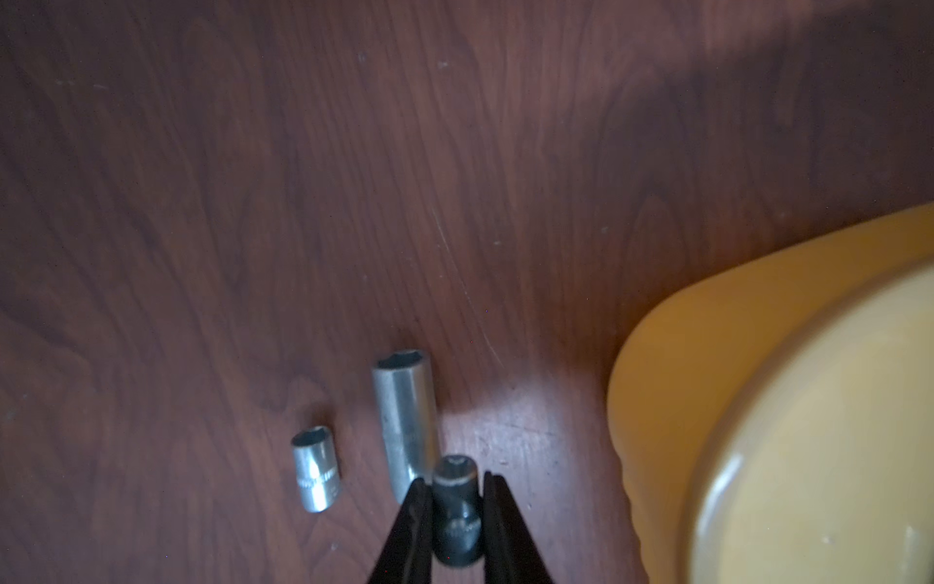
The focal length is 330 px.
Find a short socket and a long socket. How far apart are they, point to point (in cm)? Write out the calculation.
Short socket: at (315, 470), depth ~ 11.6 cm
Long socket: at (406, 420), depth ~ 11.0 cm
Gap in the image plane ~ 3.8 cm
Depth gap = 11.6 - 11.0 = 0.6 cm
Distance = sqrt(gap in the image plane**2 + depth gap**2) = sqrt(3.8**2 + 0.6**2) = 3.8 cm
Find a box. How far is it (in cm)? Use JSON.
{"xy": [708, 378], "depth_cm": 7.0}
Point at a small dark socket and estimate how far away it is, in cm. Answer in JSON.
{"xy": [455, 510], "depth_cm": 8.4}
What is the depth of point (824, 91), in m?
0.106
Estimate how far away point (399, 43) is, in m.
0.105
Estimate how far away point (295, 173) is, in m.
0.112
